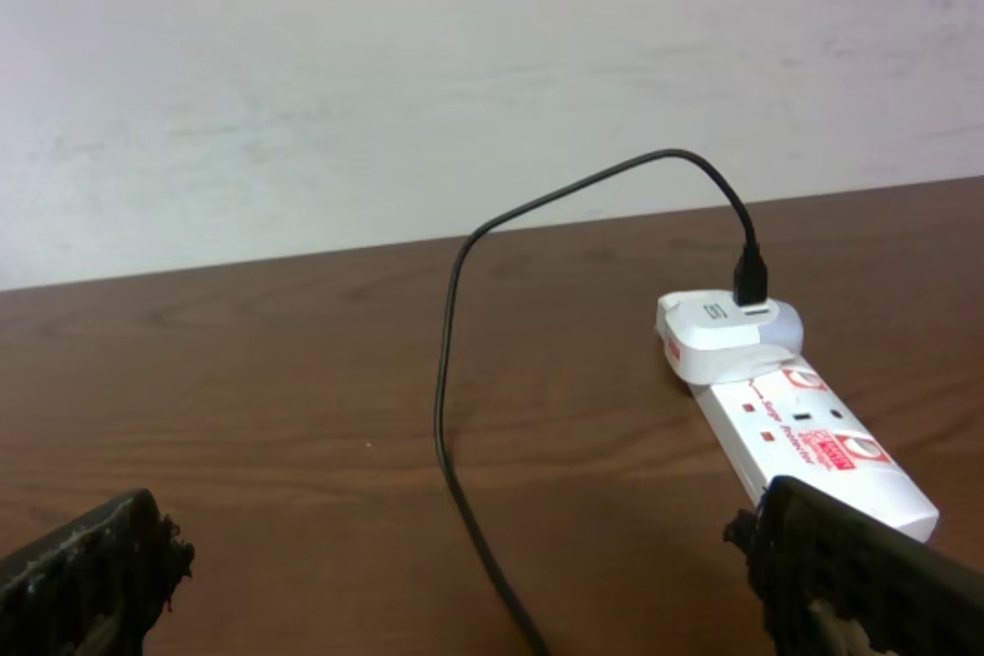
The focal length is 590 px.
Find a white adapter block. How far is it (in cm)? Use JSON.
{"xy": [788, 429], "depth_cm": 29.7}
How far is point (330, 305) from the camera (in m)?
0.532
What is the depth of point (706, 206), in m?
0.582
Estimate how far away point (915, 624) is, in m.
0.063
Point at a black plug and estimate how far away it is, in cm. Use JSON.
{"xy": [751, 276], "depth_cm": 33.1}
